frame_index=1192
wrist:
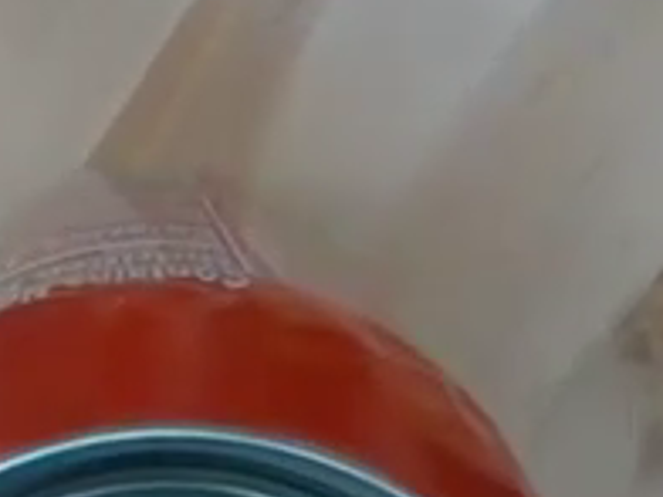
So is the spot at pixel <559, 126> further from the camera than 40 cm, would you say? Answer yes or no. No.
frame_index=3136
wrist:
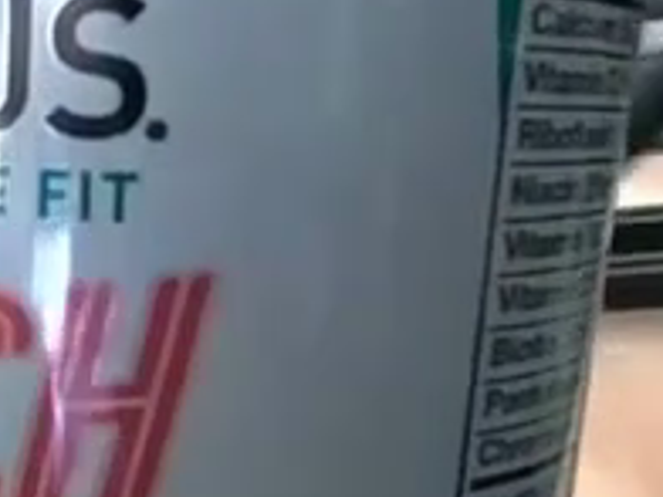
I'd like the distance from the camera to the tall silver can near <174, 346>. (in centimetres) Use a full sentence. The distance from the camera to the tall silver can near <174, 346> is 6.1 cm.
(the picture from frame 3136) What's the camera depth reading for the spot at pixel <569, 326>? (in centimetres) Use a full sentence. Measured from the camera, the spot at pixel <569, 326> is 7.6 cm away.
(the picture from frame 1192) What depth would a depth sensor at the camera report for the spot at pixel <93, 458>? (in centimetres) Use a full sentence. The camera is separated from the spot at pixel <93, 458> by 6.9 cm.
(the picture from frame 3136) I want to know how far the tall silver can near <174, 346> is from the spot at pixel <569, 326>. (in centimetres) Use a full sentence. From the tall silver can near <174, 346> to the spot at pixel <569, 326> it is 2.7 cm.
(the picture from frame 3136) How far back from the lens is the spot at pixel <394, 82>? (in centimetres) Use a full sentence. Seen from the camera, the spot at pixel <394, 82> lies at a depth of 6.3 cm.
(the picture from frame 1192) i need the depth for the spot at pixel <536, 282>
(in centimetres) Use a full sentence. The z-distance from the camera to the spot at pixel <536, 282> is 21.4 cm.
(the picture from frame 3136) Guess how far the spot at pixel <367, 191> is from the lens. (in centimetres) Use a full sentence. The spot at pixel <367, 191> is at a depth of 6.3 cm.
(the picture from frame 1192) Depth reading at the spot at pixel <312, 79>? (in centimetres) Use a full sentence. The estimated depth of the spot at pixel <312, 79> from the camera is 19.7 cm.
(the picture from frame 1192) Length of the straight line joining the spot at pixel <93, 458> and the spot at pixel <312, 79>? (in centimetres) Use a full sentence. The segment joining the spot at pixel <93, 458> and the spot at pixel <312, 79> has a length of 13.4 cm.
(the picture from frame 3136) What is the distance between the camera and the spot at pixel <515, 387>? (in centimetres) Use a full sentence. The camera sees the spot at pixel <515, 387> at a depth of 7.1 cm.
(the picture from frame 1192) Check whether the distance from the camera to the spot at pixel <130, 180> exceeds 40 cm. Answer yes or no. No.
